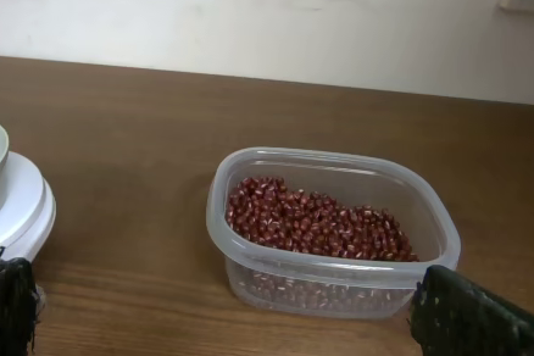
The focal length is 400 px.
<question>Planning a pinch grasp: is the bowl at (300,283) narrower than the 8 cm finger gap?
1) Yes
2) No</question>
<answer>2) No</answer>
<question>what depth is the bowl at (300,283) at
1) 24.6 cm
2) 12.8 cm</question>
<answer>1) 24.6 cm</answer>
